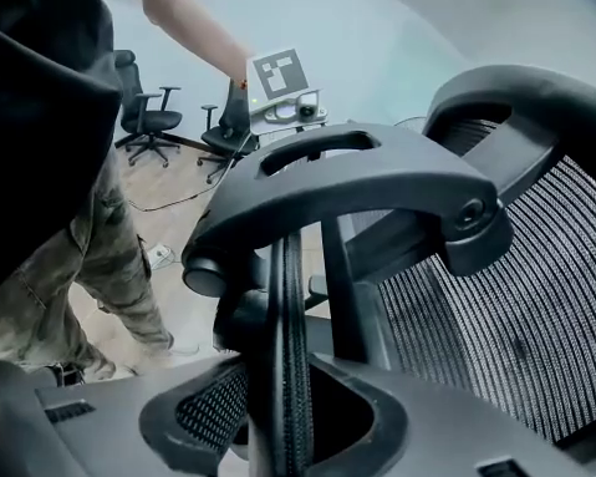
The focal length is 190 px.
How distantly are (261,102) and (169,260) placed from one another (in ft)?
3.859

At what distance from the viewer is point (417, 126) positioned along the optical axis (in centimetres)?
110.3

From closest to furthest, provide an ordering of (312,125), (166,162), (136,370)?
(312,125), (136,370), (166,162)

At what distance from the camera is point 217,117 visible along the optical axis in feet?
6.030

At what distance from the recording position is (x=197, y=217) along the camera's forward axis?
1.380 meters

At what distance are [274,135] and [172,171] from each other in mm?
1938

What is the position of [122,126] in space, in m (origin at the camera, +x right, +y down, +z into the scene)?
(-1.617, -1.142, 1.234)

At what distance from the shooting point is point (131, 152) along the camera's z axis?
1.556 m

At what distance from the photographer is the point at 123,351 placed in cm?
59.2

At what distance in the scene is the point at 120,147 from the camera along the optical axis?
5.045 feet

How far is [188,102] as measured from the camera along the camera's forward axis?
1.719 meters

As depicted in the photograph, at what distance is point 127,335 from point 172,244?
0.656m

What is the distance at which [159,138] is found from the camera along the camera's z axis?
1.851 meters

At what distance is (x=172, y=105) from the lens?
170.6 centimetres

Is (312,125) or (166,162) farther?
(166,162)

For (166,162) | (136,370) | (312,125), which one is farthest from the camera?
(166,162)

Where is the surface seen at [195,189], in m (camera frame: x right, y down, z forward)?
(-0.931, -0.470, 1.581)

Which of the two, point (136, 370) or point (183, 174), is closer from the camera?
point (136, 370)

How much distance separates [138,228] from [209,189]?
2.480 feet

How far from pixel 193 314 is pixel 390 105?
258.1 centimetres

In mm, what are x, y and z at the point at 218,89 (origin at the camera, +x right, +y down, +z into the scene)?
(-799, -1638, 1666)

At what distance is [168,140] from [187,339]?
2388mm
